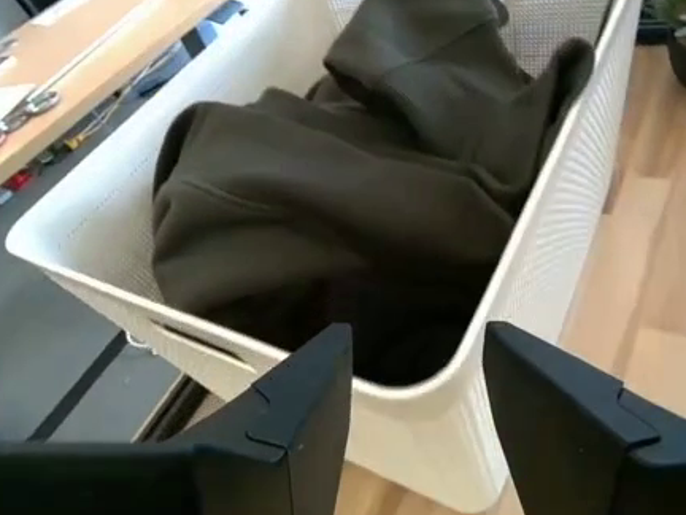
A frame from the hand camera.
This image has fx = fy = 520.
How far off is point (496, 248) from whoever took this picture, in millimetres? 262
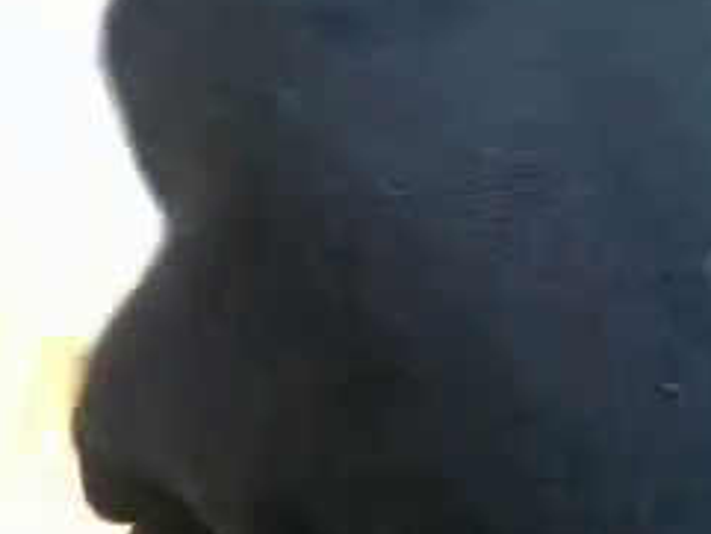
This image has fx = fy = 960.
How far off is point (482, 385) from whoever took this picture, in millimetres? 86
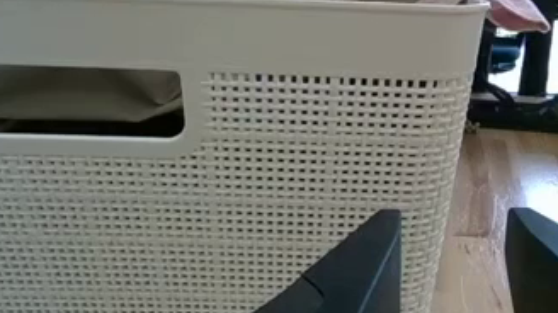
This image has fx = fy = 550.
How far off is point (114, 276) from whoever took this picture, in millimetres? 253
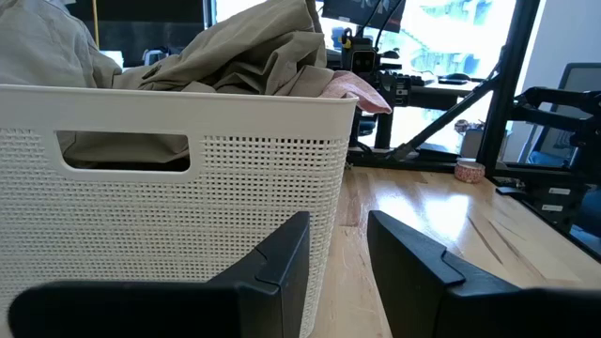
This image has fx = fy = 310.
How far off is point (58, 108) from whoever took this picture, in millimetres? 177
